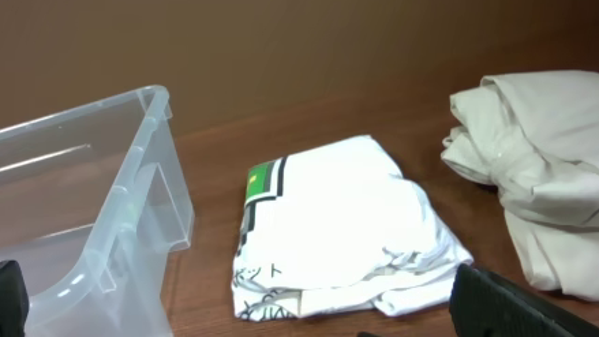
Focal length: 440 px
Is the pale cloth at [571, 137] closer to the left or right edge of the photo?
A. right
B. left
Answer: A.
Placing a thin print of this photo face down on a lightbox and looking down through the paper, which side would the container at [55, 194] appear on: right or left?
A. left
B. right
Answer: B.
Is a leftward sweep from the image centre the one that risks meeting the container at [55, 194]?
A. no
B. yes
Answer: B.
